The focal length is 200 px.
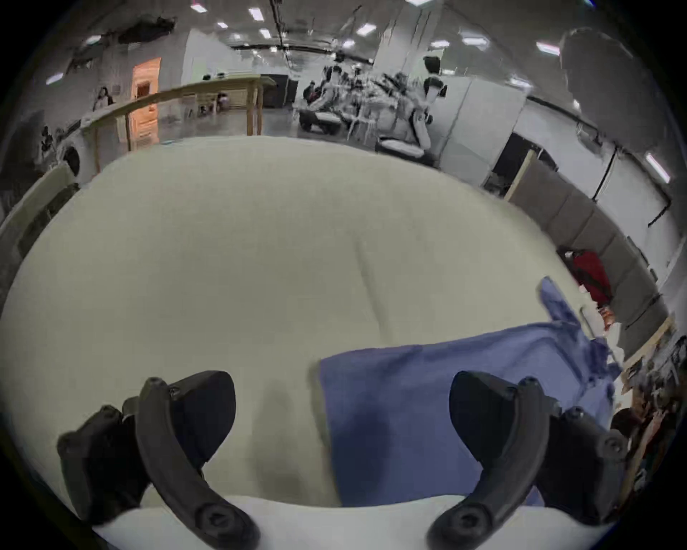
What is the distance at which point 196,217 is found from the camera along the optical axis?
214 millimetres

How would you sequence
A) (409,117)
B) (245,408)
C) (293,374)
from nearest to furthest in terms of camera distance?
(245,408)
(293,374)
(409,117)

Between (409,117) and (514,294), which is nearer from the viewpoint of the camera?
(514,294)

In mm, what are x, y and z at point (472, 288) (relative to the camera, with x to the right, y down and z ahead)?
(171, 18, 236)

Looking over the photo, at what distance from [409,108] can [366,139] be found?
3.311ft

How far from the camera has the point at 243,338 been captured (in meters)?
0.134

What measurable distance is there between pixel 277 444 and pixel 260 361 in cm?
5.8

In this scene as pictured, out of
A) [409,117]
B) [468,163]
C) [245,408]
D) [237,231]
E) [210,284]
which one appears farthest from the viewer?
[468,163]

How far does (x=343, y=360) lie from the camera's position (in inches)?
5.47

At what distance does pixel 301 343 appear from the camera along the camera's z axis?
0.468 ft

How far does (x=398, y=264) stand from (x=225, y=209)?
23.7 centimetres

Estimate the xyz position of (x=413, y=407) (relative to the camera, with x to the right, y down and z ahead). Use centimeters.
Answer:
(5.1, 9.5, 12.1)

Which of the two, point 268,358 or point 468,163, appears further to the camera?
point 468,163

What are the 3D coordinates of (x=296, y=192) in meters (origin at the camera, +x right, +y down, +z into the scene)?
(-0.075, -0.133, 0.302)

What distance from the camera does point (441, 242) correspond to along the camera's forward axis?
29.8 cm

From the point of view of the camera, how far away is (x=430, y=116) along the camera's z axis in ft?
5.712

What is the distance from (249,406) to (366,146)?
3.284m

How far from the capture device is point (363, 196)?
13.53 inches

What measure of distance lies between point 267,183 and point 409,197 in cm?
28.4

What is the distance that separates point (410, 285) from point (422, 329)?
0.175ft

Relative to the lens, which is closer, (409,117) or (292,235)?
(292,235)

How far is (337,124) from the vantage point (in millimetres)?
2741

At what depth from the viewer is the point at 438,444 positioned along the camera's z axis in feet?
0.304
